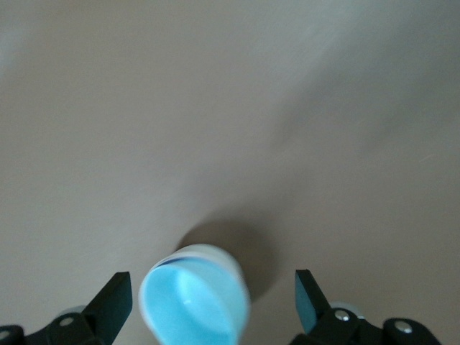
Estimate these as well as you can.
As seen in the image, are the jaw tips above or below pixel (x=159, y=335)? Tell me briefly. The jaw tips appear above pixel (x=159, y=335) in the image.
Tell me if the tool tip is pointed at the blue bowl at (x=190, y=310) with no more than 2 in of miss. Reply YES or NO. NO
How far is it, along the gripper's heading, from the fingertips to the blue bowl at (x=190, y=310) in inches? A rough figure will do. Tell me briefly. I'd say 5 in.
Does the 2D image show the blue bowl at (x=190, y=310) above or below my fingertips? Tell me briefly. In the 2D image, the blue bowl at (x=190, y=310) is below the fingertips.
